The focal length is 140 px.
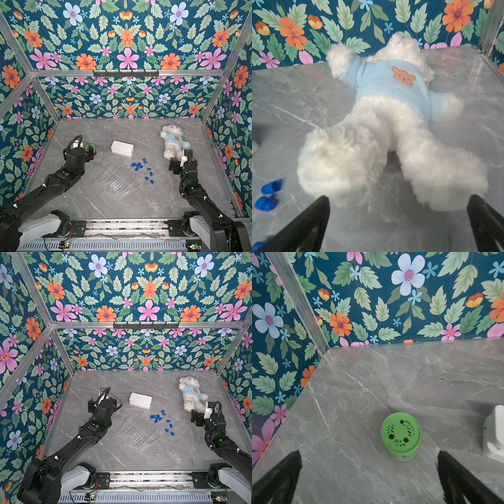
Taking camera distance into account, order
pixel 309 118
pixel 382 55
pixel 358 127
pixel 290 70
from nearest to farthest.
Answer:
1. pixel 358 127
2. pixel 382 55
3. pixel 309 118
4. pixel 290 70

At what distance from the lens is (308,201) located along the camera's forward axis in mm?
219

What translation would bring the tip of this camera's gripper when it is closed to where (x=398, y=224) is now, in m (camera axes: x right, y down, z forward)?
(0.015, 0.066, 0.082)

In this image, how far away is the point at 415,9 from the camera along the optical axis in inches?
14.84

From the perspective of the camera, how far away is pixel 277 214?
0.219 m

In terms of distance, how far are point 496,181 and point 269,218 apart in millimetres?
317

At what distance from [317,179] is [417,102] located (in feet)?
0.461

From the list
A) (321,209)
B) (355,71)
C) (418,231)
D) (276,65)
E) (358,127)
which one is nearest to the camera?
(321,209)

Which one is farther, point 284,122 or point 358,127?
point 284,122

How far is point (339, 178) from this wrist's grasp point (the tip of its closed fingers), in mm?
44

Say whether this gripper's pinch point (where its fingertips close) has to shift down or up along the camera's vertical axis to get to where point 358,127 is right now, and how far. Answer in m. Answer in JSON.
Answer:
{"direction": "up", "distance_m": 0.047}

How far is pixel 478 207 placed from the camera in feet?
0.242

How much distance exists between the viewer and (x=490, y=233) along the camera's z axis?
0.062 metres

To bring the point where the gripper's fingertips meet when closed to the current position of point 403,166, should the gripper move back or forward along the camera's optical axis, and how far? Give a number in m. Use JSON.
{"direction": "forward", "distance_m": 0.052}

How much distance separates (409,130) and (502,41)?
0.394 m

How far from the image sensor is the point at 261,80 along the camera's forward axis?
469 mm

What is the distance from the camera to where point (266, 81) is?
0.463m

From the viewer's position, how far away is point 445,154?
131mm

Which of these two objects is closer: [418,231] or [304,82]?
[418,231]

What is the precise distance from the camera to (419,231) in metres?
0.168

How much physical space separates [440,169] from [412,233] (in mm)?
96

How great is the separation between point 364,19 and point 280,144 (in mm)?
367

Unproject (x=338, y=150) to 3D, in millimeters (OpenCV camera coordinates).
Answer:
(-29, 18, 113)

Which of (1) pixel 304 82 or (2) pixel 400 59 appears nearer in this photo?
(2) pixel 400 59

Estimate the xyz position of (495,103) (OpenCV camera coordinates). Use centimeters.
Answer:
(24.4, -4.3, 26.4)

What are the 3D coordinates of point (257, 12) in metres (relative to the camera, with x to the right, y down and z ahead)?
(-0.323, -0.289, 0.421)
